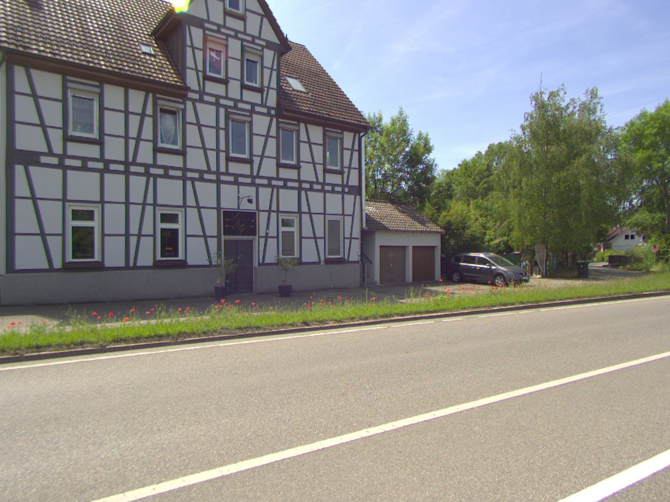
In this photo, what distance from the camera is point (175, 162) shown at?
17.7 metres

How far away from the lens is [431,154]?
3413 centimetres

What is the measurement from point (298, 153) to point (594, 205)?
21983mm

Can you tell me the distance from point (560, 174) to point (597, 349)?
1096 inches

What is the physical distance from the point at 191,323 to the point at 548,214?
31010mm

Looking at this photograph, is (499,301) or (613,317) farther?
(499,301)

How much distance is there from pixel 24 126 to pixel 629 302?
19245 millimetres

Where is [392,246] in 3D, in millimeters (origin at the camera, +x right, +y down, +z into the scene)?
(3344, -275, 26825)

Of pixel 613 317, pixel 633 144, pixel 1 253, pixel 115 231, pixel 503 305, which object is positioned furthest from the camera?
pixel 633 144

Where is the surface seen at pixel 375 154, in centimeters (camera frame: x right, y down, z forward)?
(287, -668, 3268)

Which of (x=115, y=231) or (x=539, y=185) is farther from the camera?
(x=539, y=185)

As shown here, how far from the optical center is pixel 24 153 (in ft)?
47.1

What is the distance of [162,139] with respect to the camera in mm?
17698

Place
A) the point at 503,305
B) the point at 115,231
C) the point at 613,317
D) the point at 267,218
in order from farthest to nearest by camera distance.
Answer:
the point at 267,218 > the point at 115,231 > the point at 503,305 > the point at 613,317

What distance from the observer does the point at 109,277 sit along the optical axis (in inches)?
628

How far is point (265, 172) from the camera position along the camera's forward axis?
20545mm

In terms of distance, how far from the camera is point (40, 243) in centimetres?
1463

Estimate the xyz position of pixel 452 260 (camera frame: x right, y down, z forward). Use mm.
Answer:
(7083, 563, 27991)

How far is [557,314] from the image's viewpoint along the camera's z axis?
10.5 metres

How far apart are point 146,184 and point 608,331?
15.3 meters

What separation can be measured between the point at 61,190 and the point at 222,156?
653 centimetres

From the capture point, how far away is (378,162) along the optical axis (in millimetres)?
31188

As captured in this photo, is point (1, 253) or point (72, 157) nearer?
point (1, 253)
